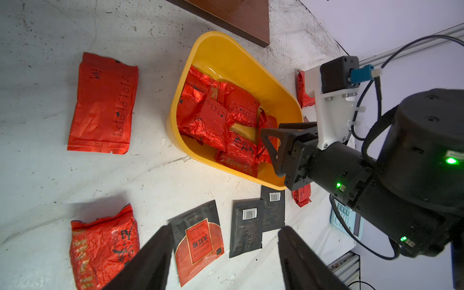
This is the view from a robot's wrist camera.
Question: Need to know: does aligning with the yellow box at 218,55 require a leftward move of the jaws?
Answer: yep

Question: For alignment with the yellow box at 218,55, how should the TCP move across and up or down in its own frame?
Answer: left by 1cm, then up by 9cm

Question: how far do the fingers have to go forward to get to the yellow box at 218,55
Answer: 21cm

